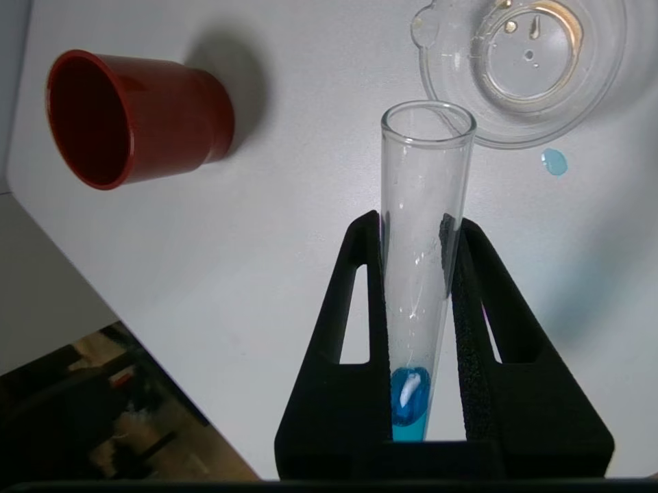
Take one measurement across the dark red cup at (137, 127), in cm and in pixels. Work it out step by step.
Actual size ≈ 7.8 cm
Edge pixels: (131, 181), (146, 59)
Size in pixels = sqrt((146 - 131)^2 + (181 - 59)^2) = 123 px
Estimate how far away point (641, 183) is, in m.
0.224
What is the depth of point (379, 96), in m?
0.275
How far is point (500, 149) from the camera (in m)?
0.251
